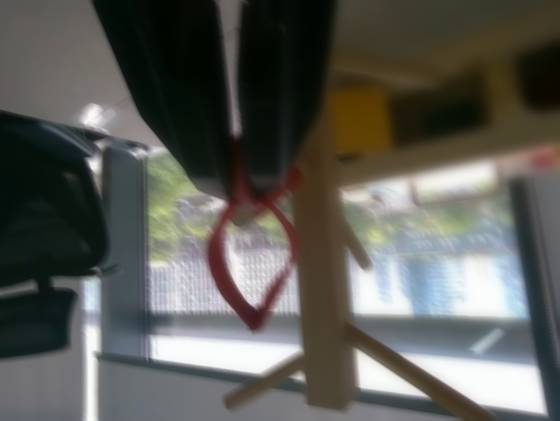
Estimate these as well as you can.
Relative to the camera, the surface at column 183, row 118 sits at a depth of 66 millimeters.
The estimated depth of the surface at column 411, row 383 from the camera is 184 millimeters.
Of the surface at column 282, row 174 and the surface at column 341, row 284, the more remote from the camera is the surface at column 341, row 284.
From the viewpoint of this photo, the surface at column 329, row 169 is 185 millimeters away.
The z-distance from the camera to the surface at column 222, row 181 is 80 millimeters.
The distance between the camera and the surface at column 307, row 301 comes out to 182 millimeters.
